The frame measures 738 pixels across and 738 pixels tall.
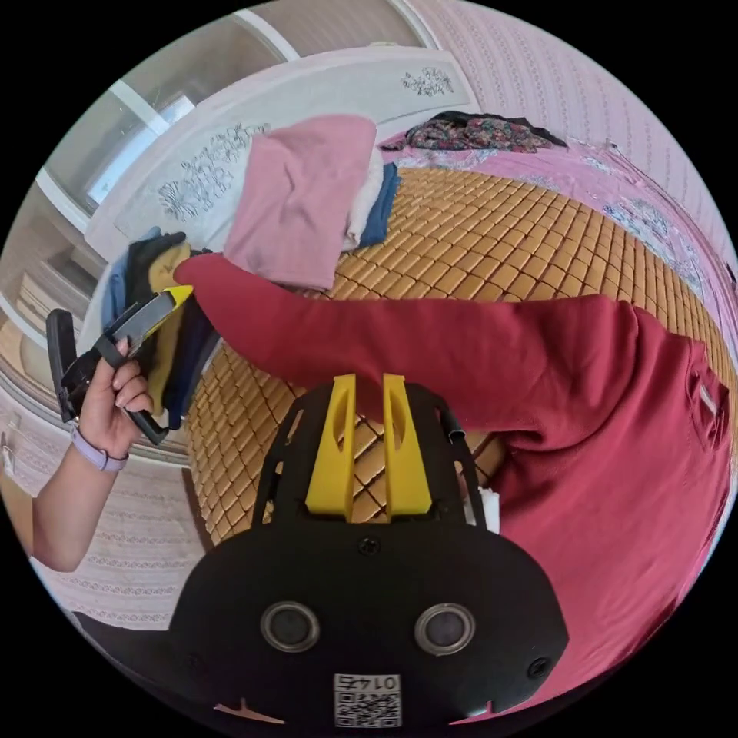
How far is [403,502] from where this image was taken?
0.198 ft

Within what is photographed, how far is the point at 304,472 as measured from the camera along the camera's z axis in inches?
2.68

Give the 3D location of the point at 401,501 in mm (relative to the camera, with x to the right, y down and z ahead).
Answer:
(10, 39, 61)

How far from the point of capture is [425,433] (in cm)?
8.2

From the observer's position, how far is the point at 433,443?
78 millimetres

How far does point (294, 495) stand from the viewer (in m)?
0.061

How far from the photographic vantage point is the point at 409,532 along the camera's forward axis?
0.153ft

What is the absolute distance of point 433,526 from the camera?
47mm

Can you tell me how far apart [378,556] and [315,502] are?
1.04 inches

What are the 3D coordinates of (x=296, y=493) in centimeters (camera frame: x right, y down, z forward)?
(-2.4, 3.7, 6.2)

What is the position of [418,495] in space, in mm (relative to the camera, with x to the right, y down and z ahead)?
(15, 38, 62)

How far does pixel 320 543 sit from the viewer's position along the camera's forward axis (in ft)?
0.146

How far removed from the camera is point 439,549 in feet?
0.139

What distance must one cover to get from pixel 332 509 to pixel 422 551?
0.029 meters
